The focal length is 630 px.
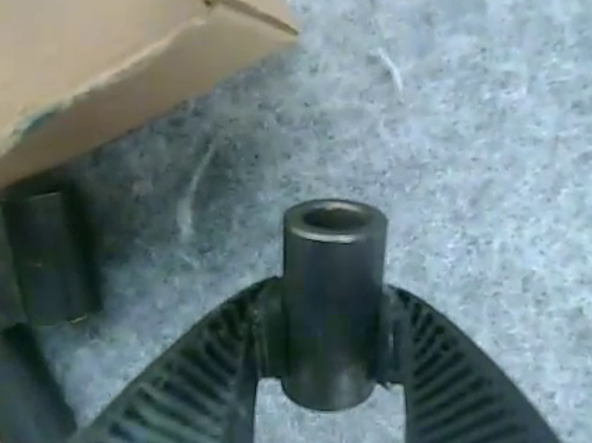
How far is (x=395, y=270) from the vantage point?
6.21 inches

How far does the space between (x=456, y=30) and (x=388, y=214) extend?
0.156 ft

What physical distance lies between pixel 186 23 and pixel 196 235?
0.235 ft

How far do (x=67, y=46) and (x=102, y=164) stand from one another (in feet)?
0.103

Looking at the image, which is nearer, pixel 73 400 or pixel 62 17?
pixel 62 17

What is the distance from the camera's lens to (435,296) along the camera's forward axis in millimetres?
156

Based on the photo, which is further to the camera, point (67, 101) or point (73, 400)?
point (73, 400)

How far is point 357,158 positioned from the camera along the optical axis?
0.510ft

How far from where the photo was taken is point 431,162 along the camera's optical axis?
15.1cm

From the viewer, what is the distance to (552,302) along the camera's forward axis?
149 mm

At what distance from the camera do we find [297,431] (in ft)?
0.567

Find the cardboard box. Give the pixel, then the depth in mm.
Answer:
(41, 13), 169 mm

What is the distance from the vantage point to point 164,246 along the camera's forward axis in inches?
6.87

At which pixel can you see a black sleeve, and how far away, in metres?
[330, 263], 0.110 metres

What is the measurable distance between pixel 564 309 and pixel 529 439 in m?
0.073

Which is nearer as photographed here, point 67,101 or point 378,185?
point 67,101

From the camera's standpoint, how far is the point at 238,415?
9.3 centimetres

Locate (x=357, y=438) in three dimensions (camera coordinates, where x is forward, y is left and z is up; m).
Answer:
(0.169, -0.016, -0.057)

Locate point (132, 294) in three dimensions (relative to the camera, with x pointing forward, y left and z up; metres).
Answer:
(0.180, 0.044, -0.020)
